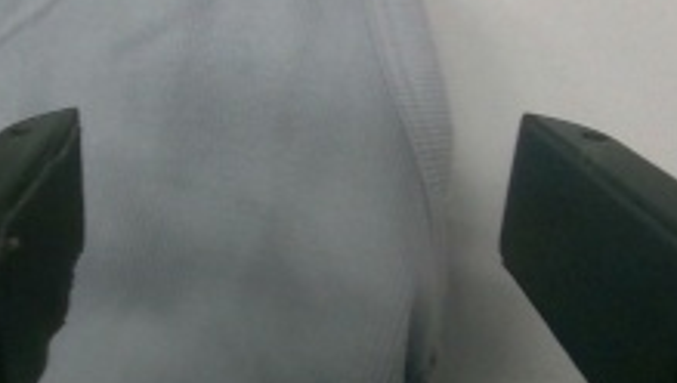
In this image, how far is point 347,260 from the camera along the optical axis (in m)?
0.12

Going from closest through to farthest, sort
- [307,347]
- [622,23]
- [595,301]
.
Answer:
[595,301] → [307,347] → [622,23]

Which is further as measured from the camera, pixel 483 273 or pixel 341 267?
pixel 483 273

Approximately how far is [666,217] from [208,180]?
7.2cm

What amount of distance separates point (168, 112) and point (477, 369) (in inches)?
3.28

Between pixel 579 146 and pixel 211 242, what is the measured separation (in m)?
0.06

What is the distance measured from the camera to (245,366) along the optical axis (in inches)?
4.13

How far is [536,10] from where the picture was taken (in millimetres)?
190

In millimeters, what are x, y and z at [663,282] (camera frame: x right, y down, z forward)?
(32, 9, 75)

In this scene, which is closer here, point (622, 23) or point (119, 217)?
point (119, 217)

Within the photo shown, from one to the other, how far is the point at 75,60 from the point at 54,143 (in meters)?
0.06

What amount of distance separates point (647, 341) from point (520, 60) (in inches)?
4.62

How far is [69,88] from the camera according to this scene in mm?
131

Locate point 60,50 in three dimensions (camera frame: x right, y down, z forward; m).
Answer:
(-0.059, -0.030, 0.134)

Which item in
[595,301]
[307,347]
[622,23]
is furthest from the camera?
[622,23]

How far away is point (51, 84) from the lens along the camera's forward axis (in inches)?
5.20

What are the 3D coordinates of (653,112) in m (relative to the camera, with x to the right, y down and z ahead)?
(0.074, -0.020, 0.174)

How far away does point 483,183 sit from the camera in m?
0.17

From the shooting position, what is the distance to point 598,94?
17.7cm

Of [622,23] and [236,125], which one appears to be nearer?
[236,125]

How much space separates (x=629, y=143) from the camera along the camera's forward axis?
171 millimetres

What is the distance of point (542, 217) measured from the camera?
0.325 feet

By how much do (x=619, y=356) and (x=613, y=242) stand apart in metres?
0.01
